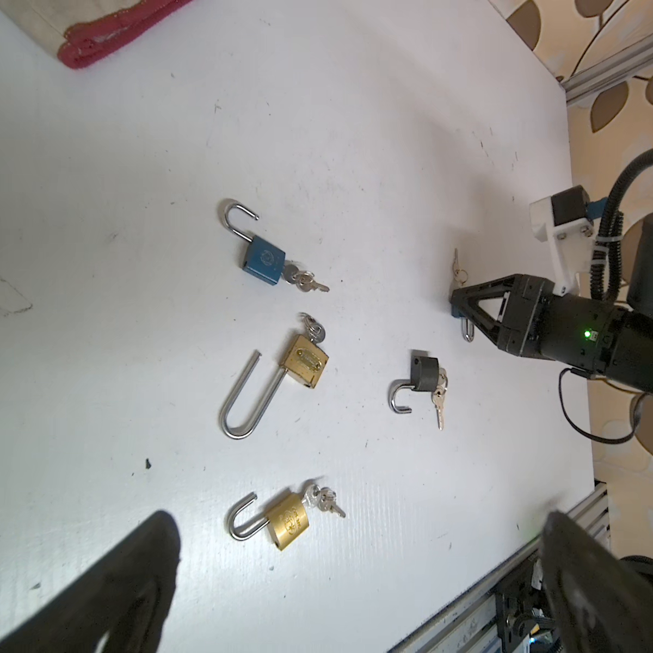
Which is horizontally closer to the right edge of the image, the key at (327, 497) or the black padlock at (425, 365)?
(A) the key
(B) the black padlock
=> B
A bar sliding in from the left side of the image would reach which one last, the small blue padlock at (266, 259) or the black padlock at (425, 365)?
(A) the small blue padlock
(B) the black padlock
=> B
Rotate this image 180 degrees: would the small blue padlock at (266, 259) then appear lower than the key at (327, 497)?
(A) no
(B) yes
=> B
